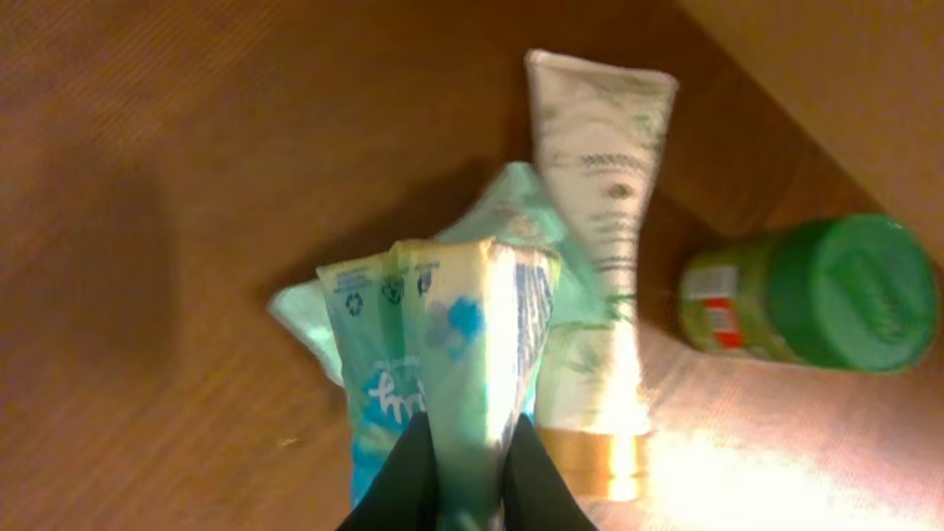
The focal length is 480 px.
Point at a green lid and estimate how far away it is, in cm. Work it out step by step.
Position in the image: (850, 282)
Endpoints: (852, 216), (852, 369)
Span in pixels = 369 - 216 = 153 px
Actual span: about 6.2 cm
Depth = focal length * actual span / span in pixels = 480 * 6.2 / 153 = 19.5 cm
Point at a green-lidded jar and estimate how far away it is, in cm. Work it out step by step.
Position in the image: (814, 295)
Endpoints: (809, 223), (809, 365)
Span in pixels = 365 - 223 = 142 px
Actual span: about 6.0 cm
Depth = focal length * actual span / span in pixels = 480 * 6.0 / 142 = 20.3 cm
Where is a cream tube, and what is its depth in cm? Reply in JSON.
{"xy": [601, 105], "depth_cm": 23.1}
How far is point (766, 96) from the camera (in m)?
0.300
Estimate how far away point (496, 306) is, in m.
0.078
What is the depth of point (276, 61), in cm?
22.5
